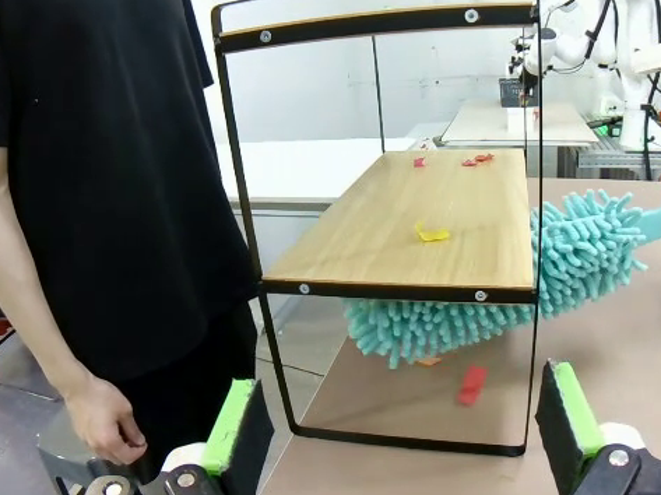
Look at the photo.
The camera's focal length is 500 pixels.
Q: Range to point <11, 429>? In inches, please. Answer in JSON.
A: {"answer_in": 61}
Q: Camera-to-point <313, 365> range? In inches, please. Answer in JSON.
A: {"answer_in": 76}
Q: What's the range from the camera to point <452, 160>? In inches, please. Answer in JSON.
A: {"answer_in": 24}
Q: What's the depth of point <77, 438> in this frame? In inches, please. Answer in JSON.
A: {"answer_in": 41}
Q: Is point <449, 361> more than 10 in from where the picture was taken? Answer in JSON.
A: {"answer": true}
Q: Depth of point <521, 213> minus depth of point <292, 290>? In inches, please. Answer in JSON.
A: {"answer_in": 2}
